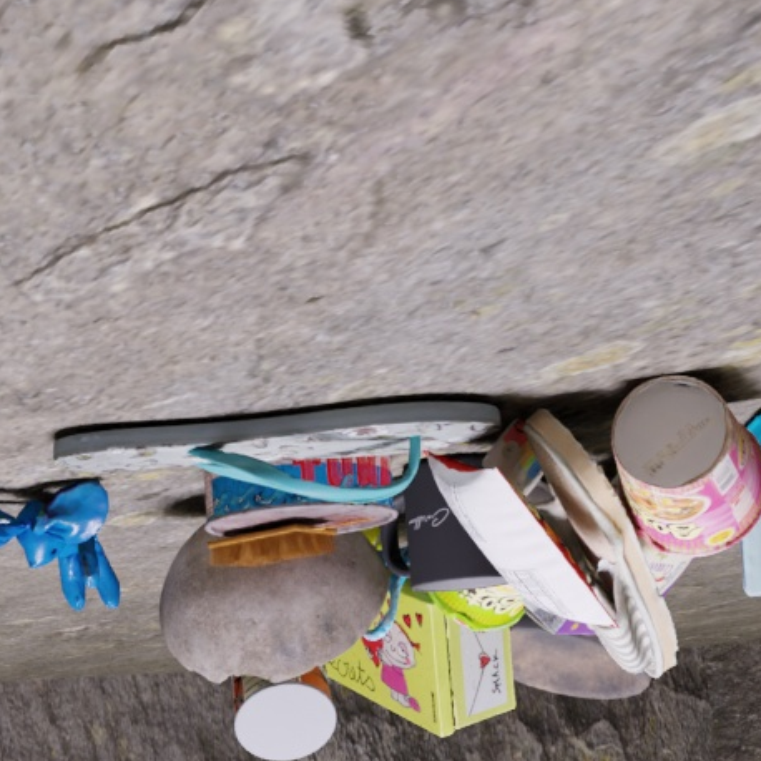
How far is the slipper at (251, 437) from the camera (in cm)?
92.2
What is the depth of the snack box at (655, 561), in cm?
118.4
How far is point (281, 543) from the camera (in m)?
1.030
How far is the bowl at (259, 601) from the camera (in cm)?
114.9
